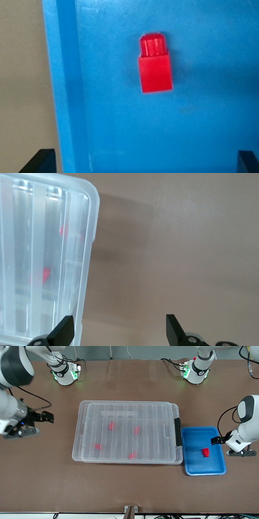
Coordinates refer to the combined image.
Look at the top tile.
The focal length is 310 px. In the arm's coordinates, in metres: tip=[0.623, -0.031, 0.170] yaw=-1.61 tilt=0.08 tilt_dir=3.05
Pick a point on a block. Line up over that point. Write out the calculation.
Block: at (154, 63)
Spot straight below the gripper: (156, 90)
Gap right in the picture ≈ -0.001 m
Gap up in the picture ≈ 0.026 m
Picture right, in the arm's axes = (cos(yaw), sin(yaw)) = (cos(-1.61), sin(-1.61)) = (-0.039, -0.999)
Picture up, in the arm's axes = (-sin(yaw), cos(yaw)) = (0.999, -0.039)
Move = gap right · picture right + gap up · picture up = -0.001 · (-0.039, -0.999) + 0.026 · (0.999, -0.039) = (0.026, 0.000) m
New position = tip + move = (0.623, -0.031) + (0.026, 0.000) = (0.649, -0.031) m
Distance to move = √(0.026² + 0.000²) = 0.026 m
Lined up before moving (within 0.02 m)? 0.026 ≥ 0.02, so no
